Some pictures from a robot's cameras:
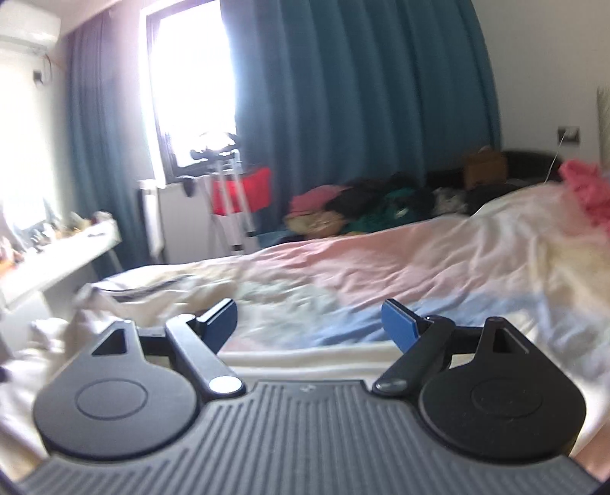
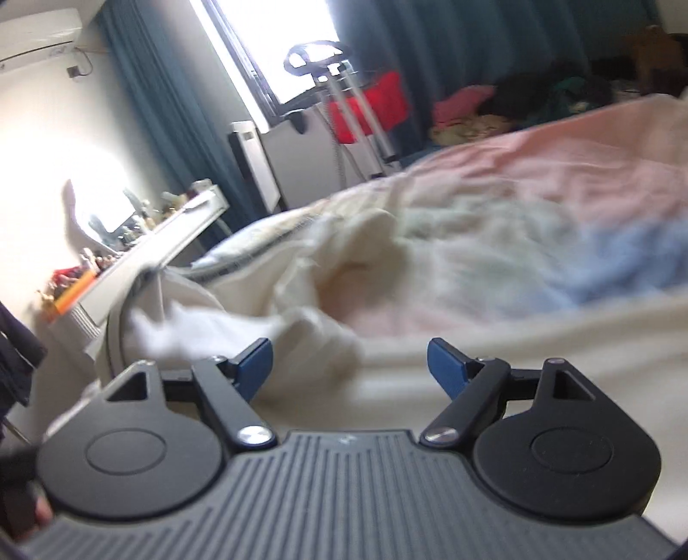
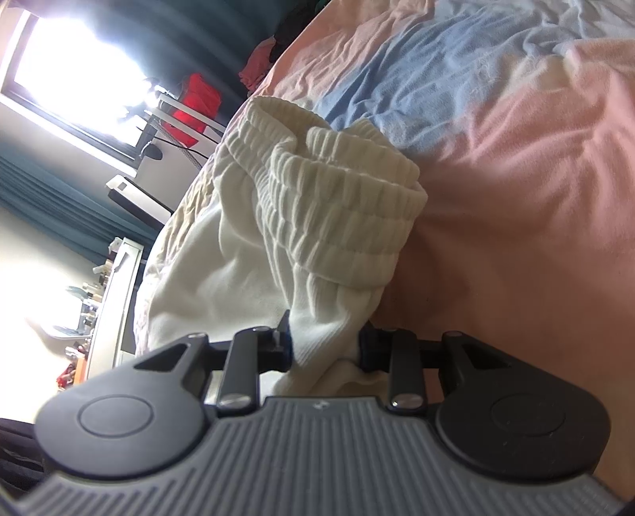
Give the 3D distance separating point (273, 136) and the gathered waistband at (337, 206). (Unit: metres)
0.07 metres.
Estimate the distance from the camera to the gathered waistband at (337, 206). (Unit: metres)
0.10 metres.
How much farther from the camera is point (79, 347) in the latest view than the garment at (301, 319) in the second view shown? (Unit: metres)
0.89 metres.
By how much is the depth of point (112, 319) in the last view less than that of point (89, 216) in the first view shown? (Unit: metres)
0.42 metres.
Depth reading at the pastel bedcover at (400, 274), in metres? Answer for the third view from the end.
0.55 metres.
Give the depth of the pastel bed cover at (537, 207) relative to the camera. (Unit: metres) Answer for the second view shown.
0.31 metres.
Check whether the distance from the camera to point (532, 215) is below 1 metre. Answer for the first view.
Yep.
